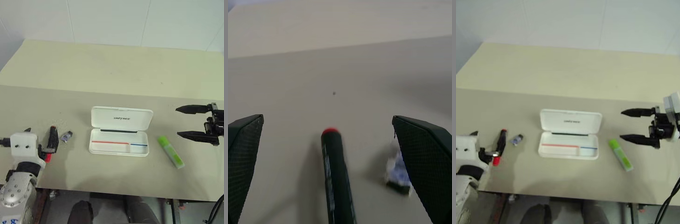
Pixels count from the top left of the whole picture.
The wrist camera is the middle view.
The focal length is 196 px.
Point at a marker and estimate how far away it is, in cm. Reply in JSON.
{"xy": [335, 179], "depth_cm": 13.9}
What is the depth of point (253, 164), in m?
0.088
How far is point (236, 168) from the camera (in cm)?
6.9
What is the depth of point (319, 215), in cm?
13.7
